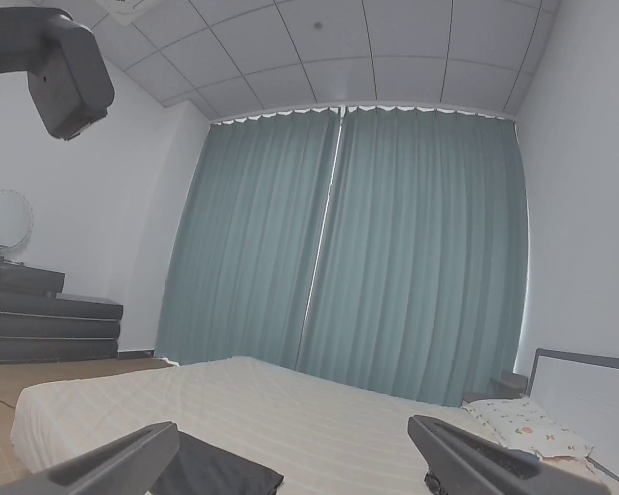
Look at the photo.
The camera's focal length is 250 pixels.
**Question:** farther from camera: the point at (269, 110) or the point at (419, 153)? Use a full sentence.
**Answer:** Between the point at (269, 110) and the point at (419, 153), the object deeper in the scene is the point at (269, 110).

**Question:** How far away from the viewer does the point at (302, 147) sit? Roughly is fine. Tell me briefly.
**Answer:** The point at (302, 147) is at a depth of 2.5 m.

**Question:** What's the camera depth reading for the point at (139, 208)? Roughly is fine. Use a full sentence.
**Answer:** The z-distance from the camera to the point at (139, 208) is 2.3 m.

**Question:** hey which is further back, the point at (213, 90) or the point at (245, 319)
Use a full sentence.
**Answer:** Of the point at (213, 90) and the point at (245, 319), the camera is farther from the point at (213, 90).

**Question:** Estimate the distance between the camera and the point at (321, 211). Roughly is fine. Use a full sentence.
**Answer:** From the lens, the point at (321, 211) is about 2.2 m away.

